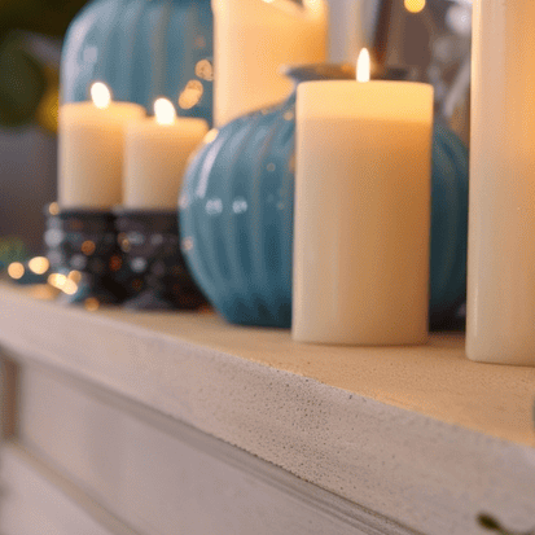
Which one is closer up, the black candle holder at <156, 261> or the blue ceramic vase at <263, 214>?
The blue ceramic vase.
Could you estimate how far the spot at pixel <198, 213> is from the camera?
0.943 m.
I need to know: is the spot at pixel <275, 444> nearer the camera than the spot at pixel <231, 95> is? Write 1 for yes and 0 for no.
1
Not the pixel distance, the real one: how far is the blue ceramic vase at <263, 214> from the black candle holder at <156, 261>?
0.166 m.
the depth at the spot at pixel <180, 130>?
1.080 m.
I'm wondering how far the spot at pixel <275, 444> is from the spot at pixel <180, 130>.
0.398 m.
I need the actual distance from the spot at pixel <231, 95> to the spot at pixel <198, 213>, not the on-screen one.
0.145 m.
